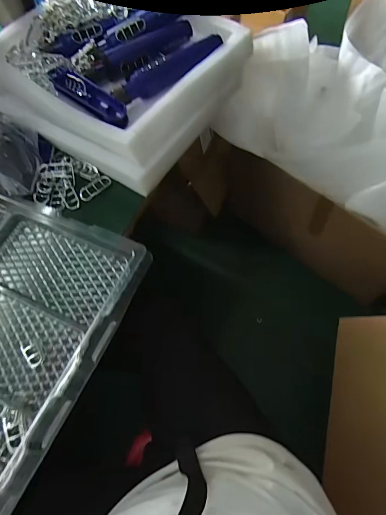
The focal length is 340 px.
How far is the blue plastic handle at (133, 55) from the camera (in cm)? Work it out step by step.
Endpoints: (81, 73), (192, 34)
Real size ≈ 19.2 cm
Apparent size = √((192 − 81)² + (73 − 34)²) = 118 px
Distance = focal length × real size ÷ apparent size = 340 × 19.2 ÷ 118 = 55.3 cm
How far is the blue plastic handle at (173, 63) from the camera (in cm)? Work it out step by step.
Endpoints: (127, 95), (220, 37)
Real size ≈ 16.8 cm
Apparent size = √((220 − 127)² + (95 − 37)²) = 110 px
Distance = focal length × real size ÷ apparent size = 340 × 16.8 ÷ 110 = 51.9 cm
